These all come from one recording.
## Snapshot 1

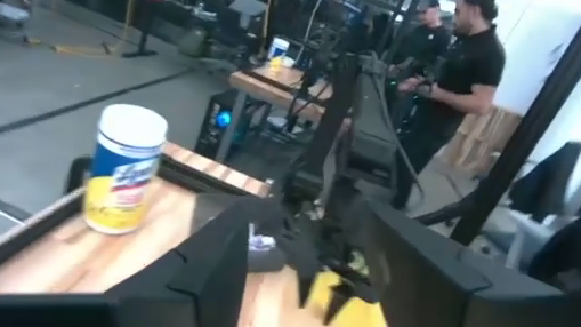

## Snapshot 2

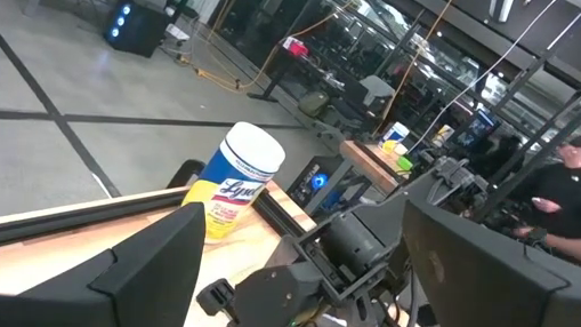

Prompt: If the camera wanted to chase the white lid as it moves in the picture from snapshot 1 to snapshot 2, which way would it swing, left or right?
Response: right

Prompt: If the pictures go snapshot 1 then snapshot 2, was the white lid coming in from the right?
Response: no

